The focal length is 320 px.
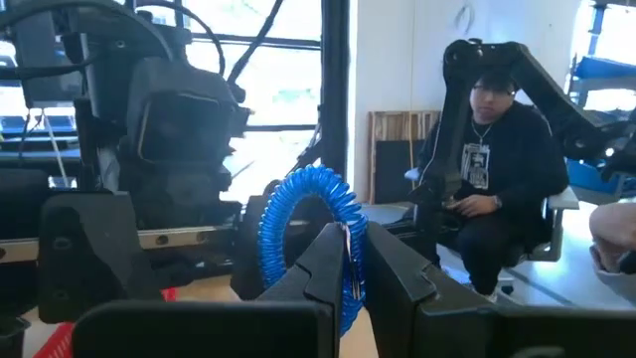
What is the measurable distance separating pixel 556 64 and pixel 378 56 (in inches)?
80.70

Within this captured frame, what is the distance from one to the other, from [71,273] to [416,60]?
3.61 meters

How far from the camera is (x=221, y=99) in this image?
174mm

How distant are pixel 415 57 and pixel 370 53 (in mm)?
485

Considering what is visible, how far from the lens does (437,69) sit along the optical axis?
3.36 metres

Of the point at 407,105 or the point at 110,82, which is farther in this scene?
the point at 407,105

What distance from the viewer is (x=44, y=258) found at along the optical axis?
5.05 inches

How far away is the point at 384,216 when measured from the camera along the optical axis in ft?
10.82

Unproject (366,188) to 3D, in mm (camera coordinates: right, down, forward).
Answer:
(504, 69, 3592)

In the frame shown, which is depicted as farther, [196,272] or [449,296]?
[196,272]

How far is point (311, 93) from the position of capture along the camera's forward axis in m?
3.37

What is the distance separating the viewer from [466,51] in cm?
73.7

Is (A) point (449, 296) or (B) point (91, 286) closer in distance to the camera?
(A) point (449, 296)

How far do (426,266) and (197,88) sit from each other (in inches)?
5.91

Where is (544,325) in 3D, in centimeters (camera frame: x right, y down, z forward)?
(2.5, 1.6, 3.5)

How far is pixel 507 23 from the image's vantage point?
11.015 feet

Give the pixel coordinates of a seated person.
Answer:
(502, 199)

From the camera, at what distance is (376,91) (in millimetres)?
3352
